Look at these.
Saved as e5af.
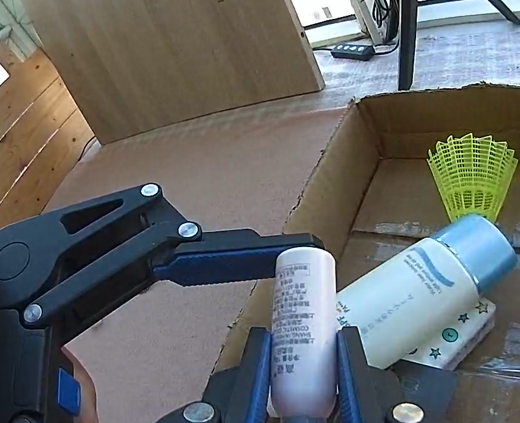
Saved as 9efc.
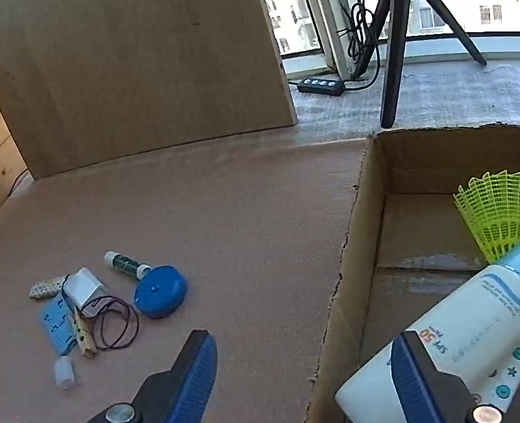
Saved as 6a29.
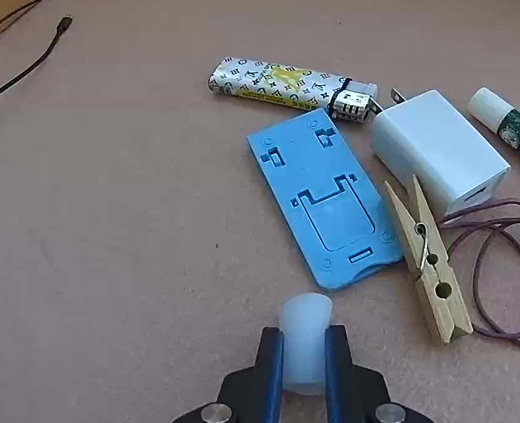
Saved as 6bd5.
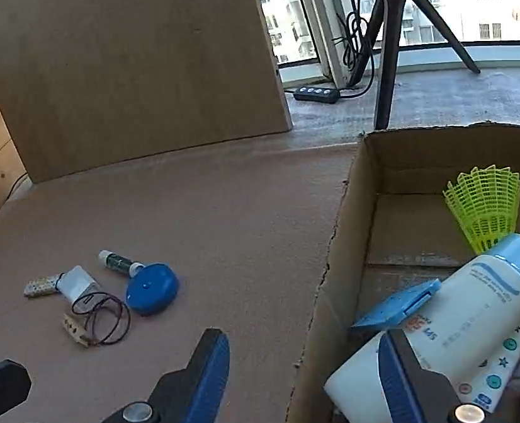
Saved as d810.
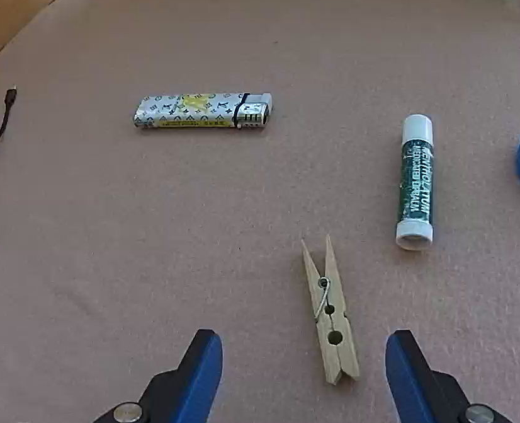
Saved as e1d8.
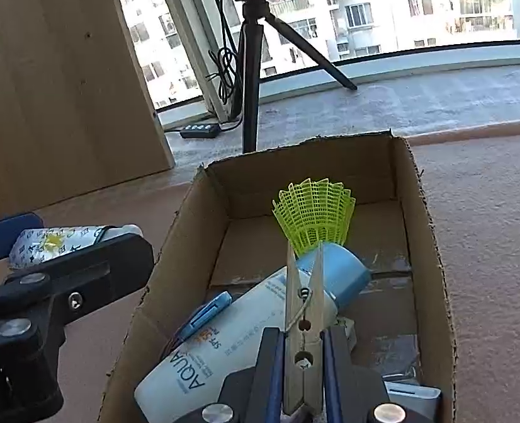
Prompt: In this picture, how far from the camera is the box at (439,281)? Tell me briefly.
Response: Looks like 17.2 cm.

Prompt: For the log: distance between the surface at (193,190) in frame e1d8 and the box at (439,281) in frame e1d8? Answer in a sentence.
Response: I get 19.8 cm.

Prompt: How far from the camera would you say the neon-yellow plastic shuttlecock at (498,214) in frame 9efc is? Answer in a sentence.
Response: The neon-yellow plastic shuttlecock at (498,214) in frame 9efc sits about 21.8 cm away.

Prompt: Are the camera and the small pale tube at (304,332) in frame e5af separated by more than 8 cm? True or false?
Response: True.

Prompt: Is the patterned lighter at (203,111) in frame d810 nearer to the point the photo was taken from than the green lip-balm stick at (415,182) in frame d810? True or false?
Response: False.

